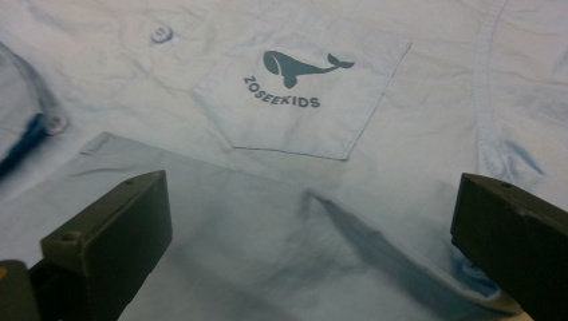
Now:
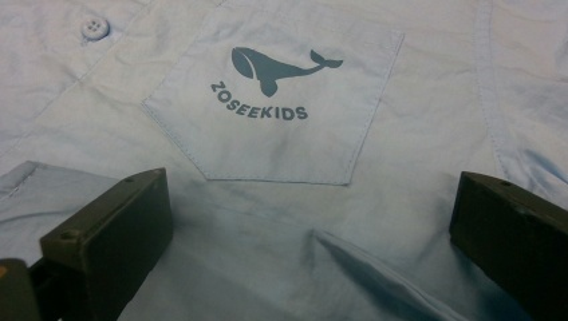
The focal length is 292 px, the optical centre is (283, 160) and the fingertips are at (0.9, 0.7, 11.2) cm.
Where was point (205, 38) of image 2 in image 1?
[244, 42]
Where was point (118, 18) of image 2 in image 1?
[179, 26]
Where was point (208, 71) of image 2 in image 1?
[243, 68]
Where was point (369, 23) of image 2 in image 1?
[380, 34]
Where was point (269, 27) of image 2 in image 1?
[296, 35]
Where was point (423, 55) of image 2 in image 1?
[426, 60]
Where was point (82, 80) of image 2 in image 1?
[147, 72]
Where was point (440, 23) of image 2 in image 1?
[445, 34]
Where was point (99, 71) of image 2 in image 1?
[161, 65]
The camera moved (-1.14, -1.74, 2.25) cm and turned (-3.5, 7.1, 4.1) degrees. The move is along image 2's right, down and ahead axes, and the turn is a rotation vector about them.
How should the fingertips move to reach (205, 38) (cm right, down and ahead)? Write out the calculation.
Same point in image 1: (244, 42)
Lens distortion: small
With the camera's turn undone = (244, 42) rotated by (3.5, -7.1, -4.1) degrees = (195, 22)
Disparity in y = 22 − 38 = -16 px
Pixels from centre = 22 − 160 = -138 px
Depth = (focal length × move down − pixels from centre × move ahead) ÷ disparity = (292 × (-1.74) − (-138) × 2.25) ÷ (-16) = (-508.08 − (-310.5)) ÷ (-16) = -197.58 ÷ (-16) = 12.3 cm
Right of the camera = (x − centre x) × depth ÷ focal length = (205 − 283) × 12.3 ÷ 292 = -3.3 cm
Down from the camera = (y − centre y) × depth ÷ focal length = (38 − 160) × 12.3 ÷ 292 = -5.1 cm
Offset = (right, down, depth) − fingertips = (-3.3, -5.1, 12.3) − (0.9, 0.7, 11.2) = (-4.2, -5.8, 1.1) cm
Between the fingers? no
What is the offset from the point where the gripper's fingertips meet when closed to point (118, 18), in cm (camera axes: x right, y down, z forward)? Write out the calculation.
Same point in image 1: (179, 26)
Lens distortion: small, but the point shifts too little to triangulate reliably
Depth by eye ≈ 13.6 cm
Right of the camera = (x − centre x) × depth ÷ focal length = (118 − 283) × 13.6 ÷ 292 = -7.7 cm
Down from the camera = (y − centre y) × depth ÷ focal length = (18 − 160) × 13.6 ÷ 292 = -6.6 cm
Offset = (right, down, depth) − fingertips = (-7.7, -6.6, 13.6) − (0.9, 0.7, 11.2) = (-8.6, -7.3, 2.4) cm
Between the fingers? no
